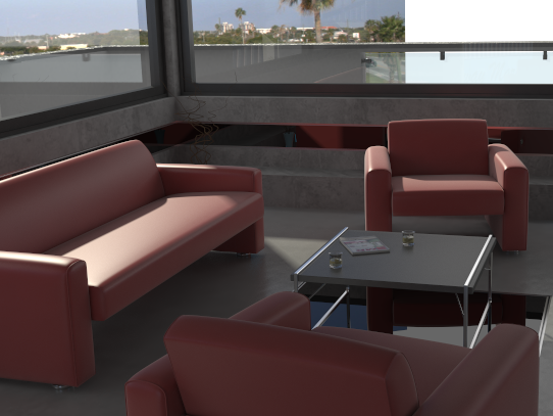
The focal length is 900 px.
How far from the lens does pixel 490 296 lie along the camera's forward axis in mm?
5605

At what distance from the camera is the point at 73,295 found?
14.7ft

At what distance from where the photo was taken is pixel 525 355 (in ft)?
10.5

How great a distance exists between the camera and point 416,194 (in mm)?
6448

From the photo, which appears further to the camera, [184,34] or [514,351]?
[184,34]

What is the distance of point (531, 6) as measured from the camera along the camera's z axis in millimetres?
7753

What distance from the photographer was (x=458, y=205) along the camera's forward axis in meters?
6.43

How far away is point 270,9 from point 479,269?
4.46m

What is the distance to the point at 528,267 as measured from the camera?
6.29 m

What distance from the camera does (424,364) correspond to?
11.3 ft

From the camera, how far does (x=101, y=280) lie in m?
4.67

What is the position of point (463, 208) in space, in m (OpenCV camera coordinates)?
(1.34, 0.00, 6.43)

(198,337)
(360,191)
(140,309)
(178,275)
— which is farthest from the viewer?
(360,191)

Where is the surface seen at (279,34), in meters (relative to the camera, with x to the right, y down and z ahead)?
(0.03, -1.65, 8.61)

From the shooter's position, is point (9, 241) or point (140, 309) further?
point (140, 309)

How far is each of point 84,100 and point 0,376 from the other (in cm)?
349

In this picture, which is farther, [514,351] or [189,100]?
[189,100]

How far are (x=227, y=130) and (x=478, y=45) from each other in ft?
8.28

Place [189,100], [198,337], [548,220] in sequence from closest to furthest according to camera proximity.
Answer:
1. [198,337]
2. [548,220]
3. [189,100]

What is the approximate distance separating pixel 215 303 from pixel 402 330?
1.27 m

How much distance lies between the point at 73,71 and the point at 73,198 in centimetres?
207

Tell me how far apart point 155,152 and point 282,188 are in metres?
1.27

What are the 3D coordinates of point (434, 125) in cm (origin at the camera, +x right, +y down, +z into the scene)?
(127, -67, 725)
